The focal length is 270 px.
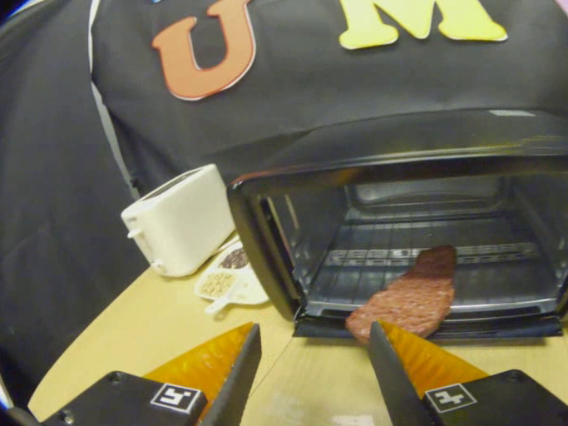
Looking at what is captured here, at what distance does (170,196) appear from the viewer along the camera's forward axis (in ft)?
1.46

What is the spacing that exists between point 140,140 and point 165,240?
0.45 metres

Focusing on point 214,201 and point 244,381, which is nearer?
point 244,381

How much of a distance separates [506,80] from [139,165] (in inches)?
38.35

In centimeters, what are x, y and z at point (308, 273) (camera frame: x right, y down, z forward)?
(2.5, 7.3, 27.7)

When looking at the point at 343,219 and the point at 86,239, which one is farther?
the point at 86,239

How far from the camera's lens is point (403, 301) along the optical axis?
0.21m

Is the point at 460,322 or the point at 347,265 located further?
the point at 347,265

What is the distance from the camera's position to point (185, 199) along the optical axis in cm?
46.9

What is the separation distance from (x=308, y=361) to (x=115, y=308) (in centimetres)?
44.1

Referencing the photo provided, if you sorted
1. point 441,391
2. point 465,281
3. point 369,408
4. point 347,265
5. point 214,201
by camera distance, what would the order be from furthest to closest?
point 214,201
point 347,265
point 465,281
point 369,408
point 441,391

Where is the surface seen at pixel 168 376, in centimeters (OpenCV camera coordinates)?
(-5.0, 7.4, 8.2)

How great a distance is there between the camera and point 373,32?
0.39m

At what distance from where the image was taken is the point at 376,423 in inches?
5.52

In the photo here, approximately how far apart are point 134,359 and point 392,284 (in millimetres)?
375

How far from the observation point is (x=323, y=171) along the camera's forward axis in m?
0.17

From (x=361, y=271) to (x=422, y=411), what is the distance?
23.3 centimetres

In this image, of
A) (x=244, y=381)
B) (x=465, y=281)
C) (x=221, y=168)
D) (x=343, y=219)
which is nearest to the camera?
(x=244, y=381)

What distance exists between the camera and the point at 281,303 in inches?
10.06

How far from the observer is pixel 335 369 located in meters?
0.21

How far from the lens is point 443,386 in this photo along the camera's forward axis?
0.06 m

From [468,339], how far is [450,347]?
3.0 centimetres

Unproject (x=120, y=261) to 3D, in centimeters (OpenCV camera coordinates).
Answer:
(-45.0, 14.2, 61.6)
